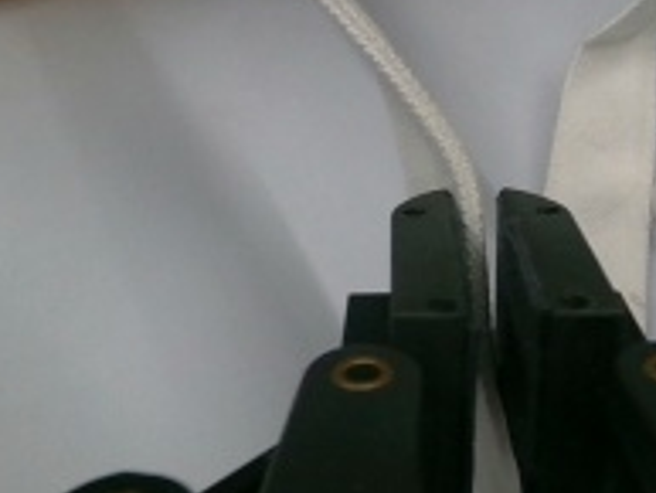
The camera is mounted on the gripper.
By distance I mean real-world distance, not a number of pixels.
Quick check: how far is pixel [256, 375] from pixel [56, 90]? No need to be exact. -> 10 cm
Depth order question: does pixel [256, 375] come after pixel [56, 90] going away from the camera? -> No
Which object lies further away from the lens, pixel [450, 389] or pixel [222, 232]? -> Pixel [222, 232]
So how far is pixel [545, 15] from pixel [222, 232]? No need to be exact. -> 10 cm
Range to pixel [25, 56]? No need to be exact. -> 21 cm
